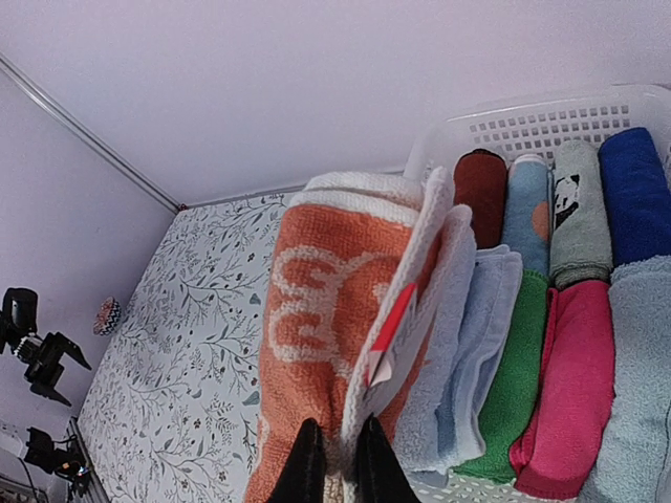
Operator: State how much farther from the camera pixel (123, 433) is than pixel (415, 294). Use cm.
Robot: 46.0 cm
Operator: Order pixel (106, 65) and pixel (493, 356) by distance to the camera: which is closest?
Robot: Pixel (493, 356)
Operator: Give me the depth of pixel (485, 347). Use cm.
Robot: 21.4 cm
Operator: How far does the camera sit from pixel (199, 144), in cm?
Robot: 66.2 cm
Operator: Along the viewing direction, how far away is pixel (273, 191), in cm?
Robot: 70.9 cm
